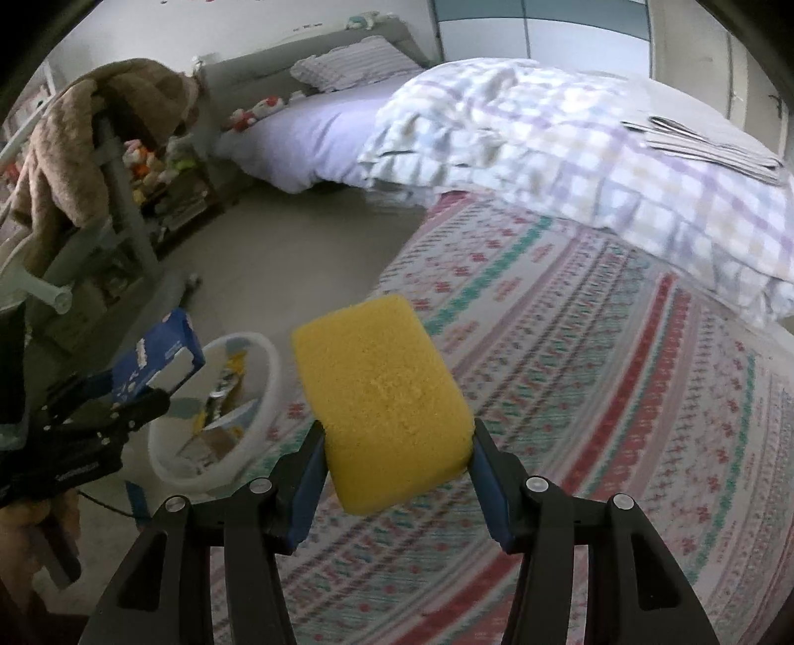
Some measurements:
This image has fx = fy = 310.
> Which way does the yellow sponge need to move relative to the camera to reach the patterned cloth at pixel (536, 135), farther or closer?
farther
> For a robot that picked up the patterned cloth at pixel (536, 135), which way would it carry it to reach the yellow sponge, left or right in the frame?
left
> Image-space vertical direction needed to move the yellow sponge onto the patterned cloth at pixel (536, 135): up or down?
up
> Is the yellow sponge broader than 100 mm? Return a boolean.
false
